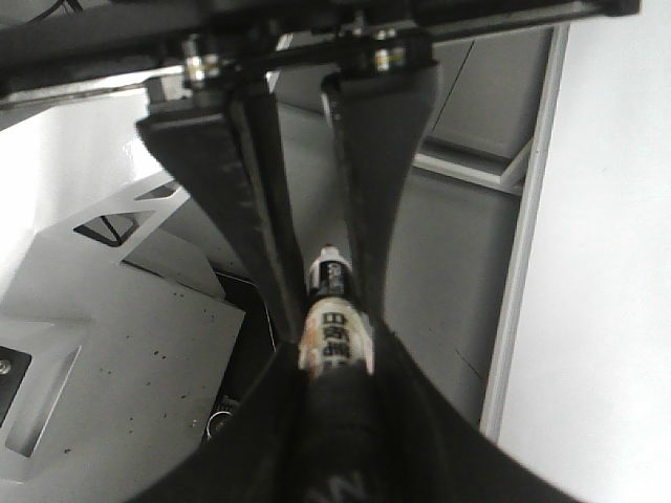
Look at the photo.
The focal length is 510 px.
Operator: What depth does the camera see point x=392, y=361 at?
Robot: Depth: 98 mm.
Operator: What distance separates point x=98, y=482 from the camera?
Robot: It's about 594 mm away.
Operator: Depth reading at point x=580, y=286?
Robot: Point x=580, y=286 sits about 393 mm away.
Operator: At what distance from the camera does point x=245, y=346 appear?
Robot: Roughly 943 mm.
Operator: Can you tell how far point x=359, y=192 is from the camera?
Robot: Point x=359, y=192 sits about 133 mm away.
